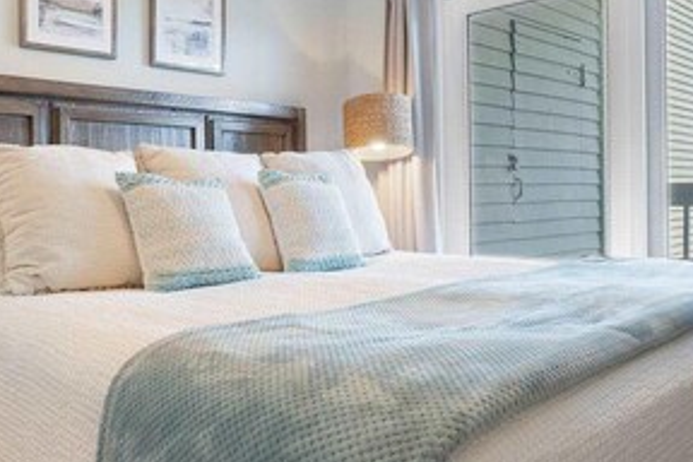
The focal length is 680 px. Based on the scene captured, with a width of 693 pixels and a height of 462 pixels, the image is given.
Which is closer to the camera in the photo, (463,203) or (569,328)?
(569,328)

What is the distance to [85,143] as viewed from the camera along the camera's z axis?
8.91ft

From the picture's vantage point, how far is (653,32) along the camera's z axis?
3.17 m

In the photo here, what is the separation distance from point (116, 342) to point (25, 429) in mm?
308

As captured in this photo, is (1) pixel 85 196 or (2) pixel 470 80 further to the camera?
(2) pixel 470 80

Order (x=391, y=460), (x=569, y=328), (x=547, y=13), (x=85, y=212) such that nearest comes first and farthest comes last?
(x=391, y=460) → (x=569, y=328) → (x=85, y=212) → (x=547, y=13)

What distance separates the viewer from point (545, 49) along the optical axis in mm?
3698

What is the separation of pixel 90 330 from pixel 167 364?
1.20 feet

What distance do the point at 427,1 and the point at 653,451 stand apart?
3032 mm

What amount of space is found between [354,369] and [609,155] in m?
2.64

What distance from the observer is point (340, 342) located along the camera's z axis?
3.86 ft

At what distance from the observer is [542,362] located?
3.57ft

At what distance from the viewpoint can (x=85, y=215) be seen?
1.99m

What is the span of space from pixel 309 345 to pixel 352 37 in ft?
10.7

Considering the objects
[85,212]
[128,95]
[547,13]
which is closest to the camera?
[85,212]

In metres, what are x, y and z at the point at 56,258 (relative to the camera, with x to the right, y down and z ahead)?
(-0.84, 0.08, 1.89)

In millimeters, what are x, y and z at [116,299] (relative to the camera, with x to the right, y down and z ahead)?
(-619, 181, 1768)

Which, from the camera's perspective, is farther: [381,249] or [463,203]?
[463,203]

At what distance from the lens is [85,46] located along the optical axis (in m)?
2.79

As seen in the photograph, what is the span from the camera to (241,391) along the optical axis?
100 centimetres

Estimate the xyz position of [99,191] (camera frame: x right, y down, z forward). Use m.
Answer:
(-0.79, -0.13, 2.08)

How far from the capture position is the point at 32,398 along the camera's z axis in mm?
1371

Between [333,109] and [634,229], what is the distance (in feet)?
5.78
